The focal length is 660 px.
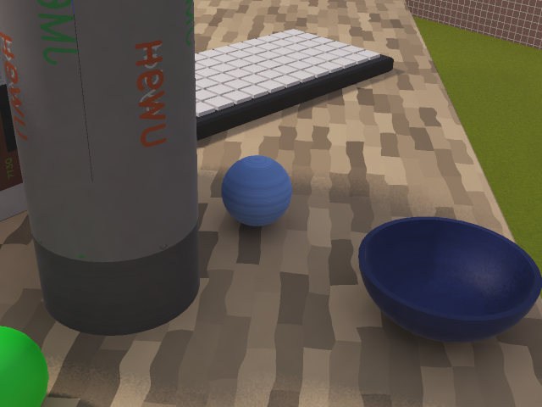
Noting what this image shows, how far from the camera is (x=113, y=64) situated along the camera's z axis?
0.237m

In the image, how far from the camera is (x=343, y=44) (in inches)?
25.51

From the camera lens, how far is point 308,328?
0.305 meters

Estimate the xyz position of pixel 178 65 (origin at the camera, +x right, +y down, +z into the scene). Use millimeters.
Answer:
(-36, -53, 255)

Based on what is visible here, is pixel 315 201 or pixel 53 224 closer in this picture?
pixel 53 224

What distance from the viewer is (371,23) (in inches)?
31.07

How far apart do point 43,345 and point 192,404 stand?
7.5cm

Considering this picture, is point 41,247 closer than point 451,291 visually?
Yes

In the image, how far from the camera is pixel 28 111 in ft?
0.823

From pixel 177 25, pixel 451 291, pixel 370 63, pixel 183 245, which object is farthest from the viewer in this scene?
pixel 370 63

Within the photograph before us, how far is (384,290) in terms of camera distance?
0.932ft

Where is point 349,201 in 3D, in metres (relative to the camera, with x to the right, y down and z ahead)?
(0.049, -0.001, 0.411)

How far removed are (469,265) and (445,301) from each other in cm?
2.6

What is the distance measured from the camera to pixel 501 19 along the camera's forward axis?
355.6 cm

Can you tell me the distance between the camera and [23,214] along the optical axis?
0.383 meters

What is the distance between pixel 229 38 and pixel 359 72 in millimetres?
181

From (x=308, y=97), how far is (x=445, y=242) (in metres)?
0.248
